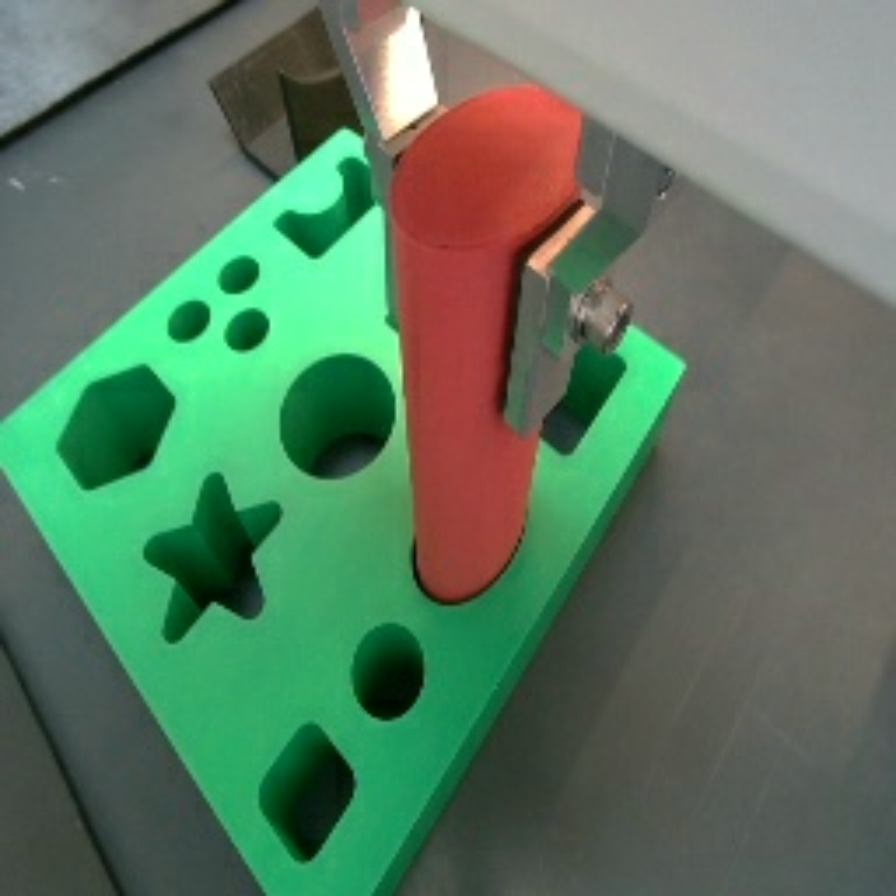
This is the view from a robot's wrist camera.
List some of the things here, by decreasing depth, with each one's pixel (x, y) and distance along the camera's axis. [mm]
dark metal bracket: [288, 96], 333 mm
green shape sorting board: [218, 477], 238 mm

